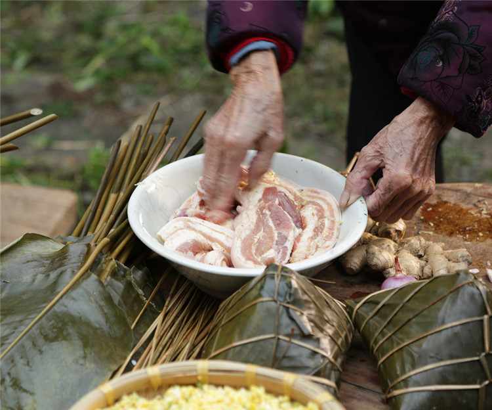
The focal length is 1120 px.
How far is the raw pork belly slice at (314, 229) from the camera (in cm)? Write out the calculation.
Endpoints: (312, 187), (301, 260)
Real size: about 8.7 cm
Size in the image = sqrt((312 - 301)^2 + (260 - 187)^2) = 74 px
Distance from the camera = focal length * real size / size in the image = 1120 * 8.7 / 74 = 131.7 cm
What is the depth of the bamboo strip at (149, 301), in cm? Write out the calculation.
Endpoints: (169, 268), (131, 328)
Real size: about 8.4 cm
Size in the image = sqrt((169 - 131)^2 + (328 - 268)^2) = 71 px
Distance from the camera = focal length * real size / size in the image = 1120 * 8.4 / 71 = 132.5 cm
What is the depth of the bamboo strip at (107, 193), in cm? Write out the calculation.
Endpoints: (126, 143), (92, 233)
Real size: about 12.3 cm
Size in the image = sqrt((126 - 92)^2 + (233 - 143)^2) = 96 px
Distance from the camera = focal length * real size / size in the image = 1120 * 12.3 / 96 = 143.5 cm
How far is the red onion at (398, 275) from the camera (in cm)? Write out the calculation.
Endpoints: (397, 256), (381, 290)
Real size: about 4.3 cm
Size in the image = sqrt((397 - 381)^2 + (290 - 256)^2) = 38 px
Distance from the camera = focal length * real size / size in the image = 1120 * 4.3 / 38 = 126.7 cm
